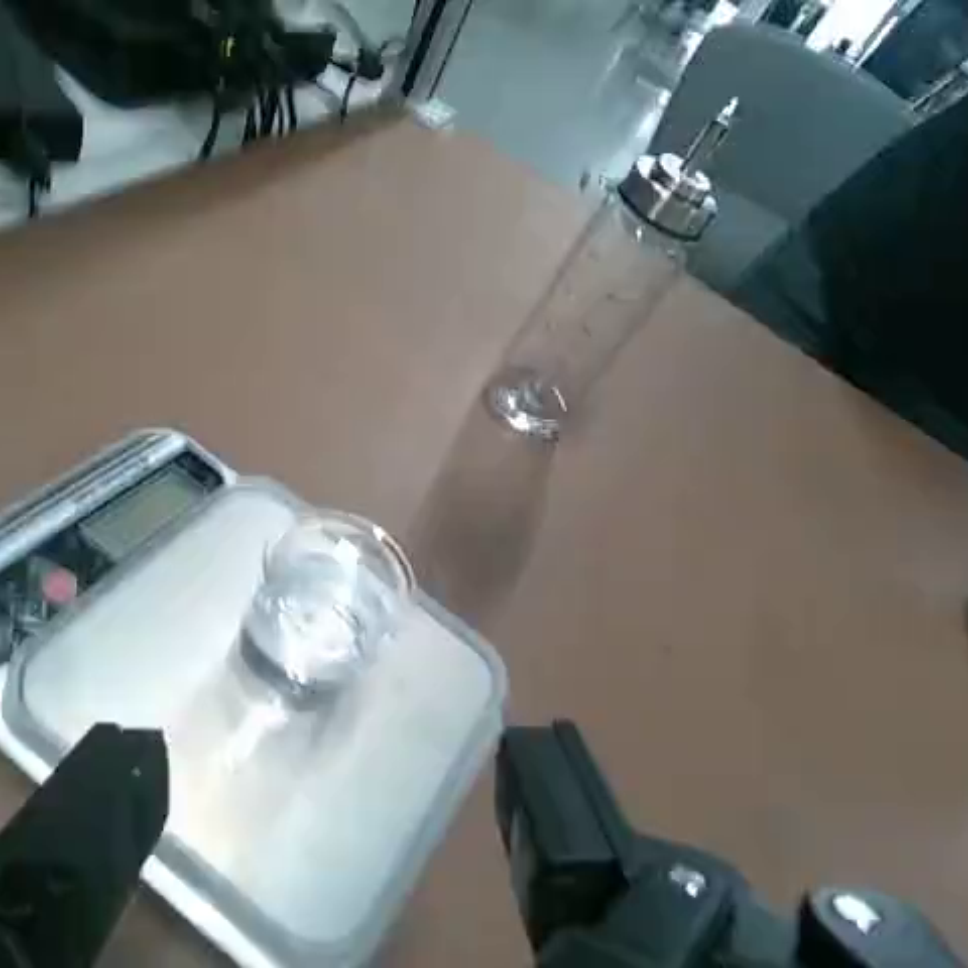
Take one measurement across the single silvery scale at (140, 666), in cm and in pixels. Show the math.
Physical span ≈ 20.5 cm
Edge pixels: (33, 494), (429, 857)
Span in pixels = √((429 − 33)² + (857 − 494)²) = 537 px
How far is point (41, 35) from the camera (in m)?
0.59
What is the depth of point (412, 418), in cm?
46.5
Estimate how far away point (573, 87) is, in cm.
387.3
